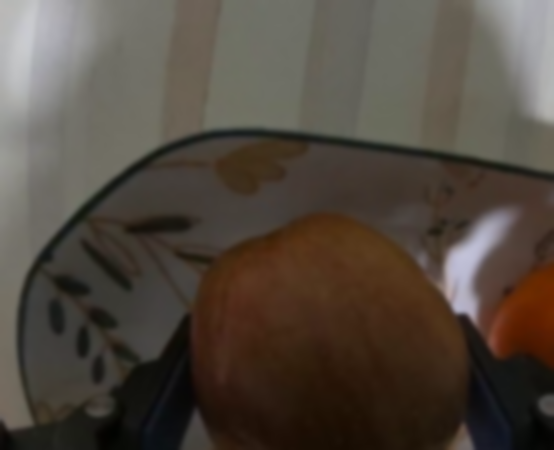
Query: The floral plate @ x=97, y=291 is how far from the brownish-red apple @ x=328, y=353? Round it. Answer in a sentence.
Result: Measured in 3D, the distance from the brownish-red apple @ x=328, y=353 to the floral plate @ x=97, y=291 is 3 inches.
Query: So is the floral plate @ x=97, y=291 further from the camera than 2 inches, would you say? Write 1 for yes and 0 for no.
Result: 1
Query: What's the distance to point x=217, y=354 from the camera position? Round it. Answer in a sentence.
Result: From the viewpoint of this photo, point x=217, y=354 is 3 inches away.
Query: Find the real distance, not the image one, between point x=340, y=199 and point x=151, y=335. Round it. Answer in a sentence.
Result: The straight-line distance between point x=340, y=199 and point x=151, y=335 is 3 inches.
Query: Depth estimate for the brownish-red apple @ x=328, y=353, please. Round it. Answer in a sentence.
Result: The brownish-red apple @ x=328, y=353 has a depth from the camera of 3 inches.
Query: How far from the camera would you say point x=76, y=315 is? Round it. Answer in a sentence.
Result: From the look of it, point x=76, y=315 is 4 inches from the camera.
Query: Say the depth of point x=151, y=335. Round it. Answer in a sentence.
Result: Point x=151, y=335 sits 5 inches from the camera.
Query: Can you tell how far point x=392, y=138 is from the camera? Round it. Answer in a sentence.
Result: Seen from the camera, point x=392, y=138 lies at a depth of 5 inches.
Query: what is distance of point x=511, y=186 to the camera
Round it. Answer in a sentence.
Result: The distance between the lens and point x=511, y=186 is 4 inches.
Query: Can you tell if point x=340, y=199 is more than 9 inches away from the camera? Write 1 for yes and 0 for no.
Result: 0
